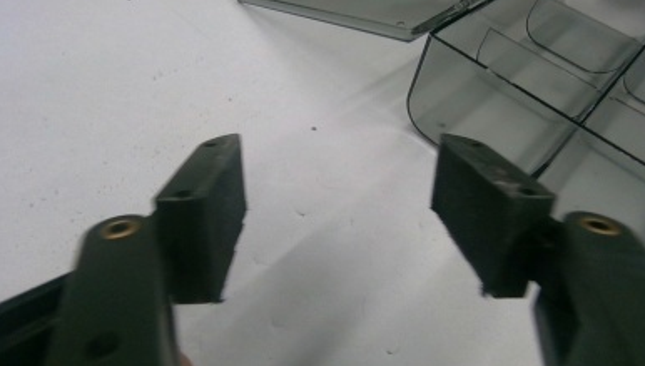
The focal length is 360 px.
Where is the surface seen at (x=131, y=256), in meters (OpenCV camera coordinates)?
(-0.034, 0.013, 0.065)

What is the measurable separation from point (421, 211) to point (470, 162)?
6.0 centimetres

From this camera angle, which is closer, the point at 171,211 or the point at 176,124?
the point at 171,211

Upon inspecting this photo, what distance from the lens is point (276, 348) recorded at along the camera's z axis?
109 mm

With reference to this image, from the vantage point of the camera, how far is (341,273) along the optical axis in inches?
4.92

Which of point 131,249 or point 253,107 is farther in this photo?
point 253,107

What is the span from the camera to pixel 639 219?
0.506ft

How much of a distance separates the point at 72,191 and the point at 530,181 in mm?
144

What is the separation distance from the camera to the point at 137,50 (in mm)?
177

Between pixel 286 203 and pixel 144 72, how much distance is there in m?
0.10

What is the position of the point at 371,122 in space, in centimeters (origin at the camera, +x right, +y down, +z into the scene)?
(2.3, -2.8, 16.8)

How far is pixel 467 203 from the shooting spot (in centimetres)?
8.6

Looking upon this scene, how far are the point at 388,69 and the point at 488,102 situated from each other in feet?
0.18

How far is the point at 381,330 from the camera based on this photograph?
0.12 meters

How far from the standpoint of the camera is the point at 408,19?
15.6cm

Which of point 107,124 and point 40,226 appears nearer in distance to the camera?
point 40,226

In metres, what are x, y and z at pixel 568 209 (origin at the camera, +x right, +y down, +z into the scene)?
(0.105, 0.011, 0.153)

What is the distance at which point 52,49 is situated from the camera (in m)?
0.17

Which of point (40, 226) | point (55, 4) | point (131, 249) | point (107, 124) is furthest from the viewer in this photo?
point (55, 4)

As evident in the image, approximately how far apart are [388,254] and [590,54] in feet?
0.66

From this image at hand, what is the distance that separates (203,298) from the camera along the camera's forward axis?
0.07 metres

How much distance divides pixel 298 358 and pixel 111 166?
0.10 meters

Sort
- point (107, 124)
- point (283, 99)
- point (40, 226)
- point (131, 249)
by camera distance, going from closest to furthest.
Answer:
point (131, 249) < point (40, 226) < point (107, 124) < point (283, 99)
